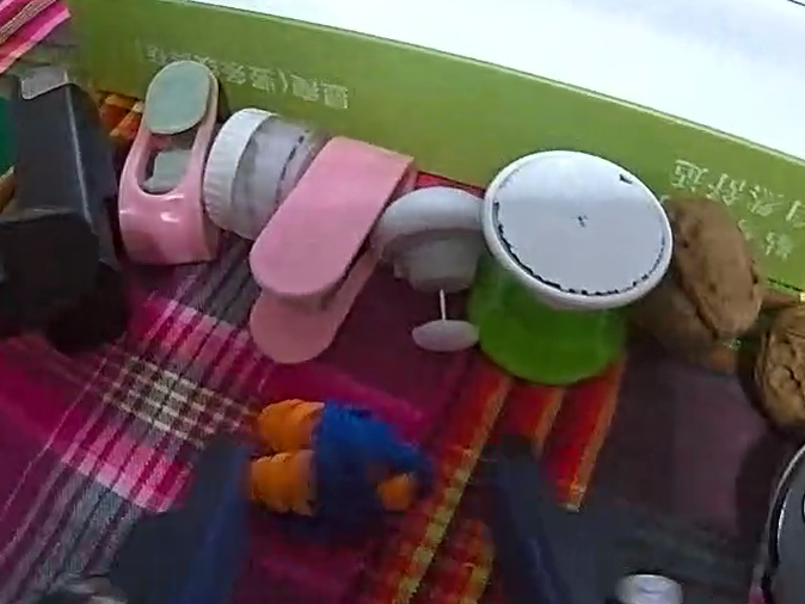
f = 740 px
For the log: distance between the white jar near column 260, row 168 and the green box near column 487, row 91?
48 mm

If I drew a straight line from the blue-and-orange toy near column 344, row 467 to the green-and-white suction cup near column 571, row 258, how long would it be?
50 mm

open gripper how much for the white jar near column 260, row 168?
18 mm

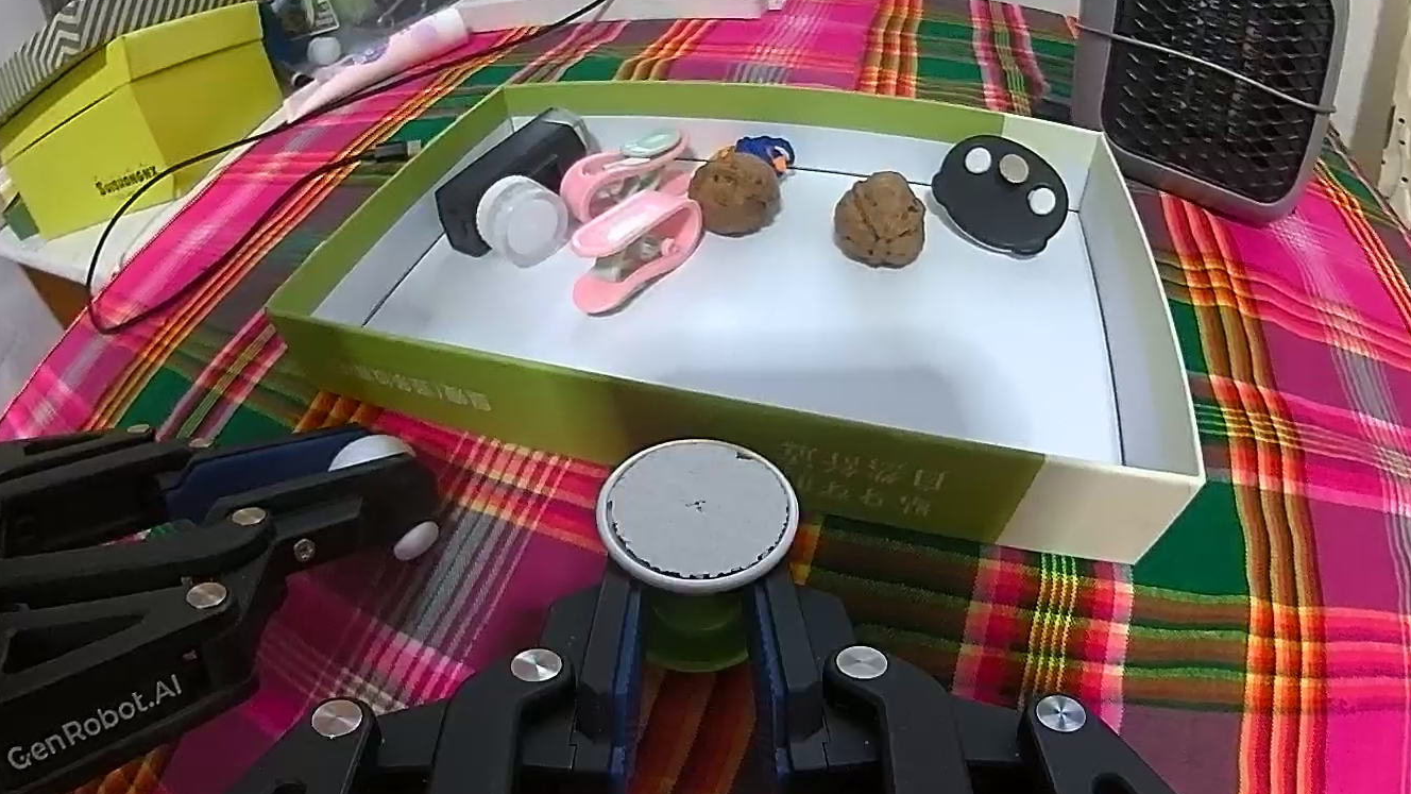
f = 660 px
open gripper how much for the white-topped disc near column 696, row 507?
34 mm

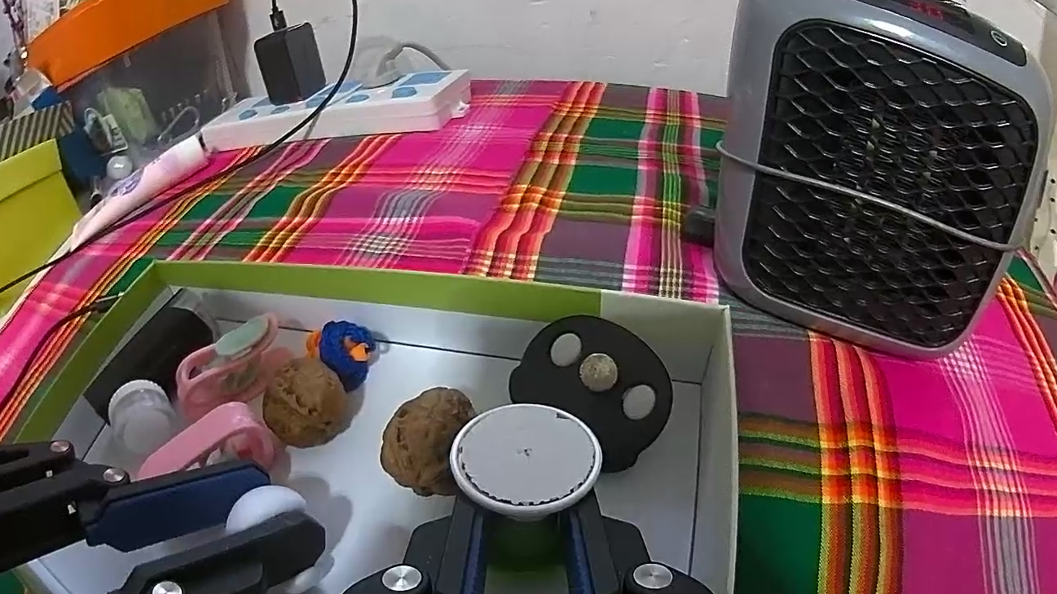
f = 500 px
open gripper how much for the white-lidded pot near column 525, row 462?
33 mm

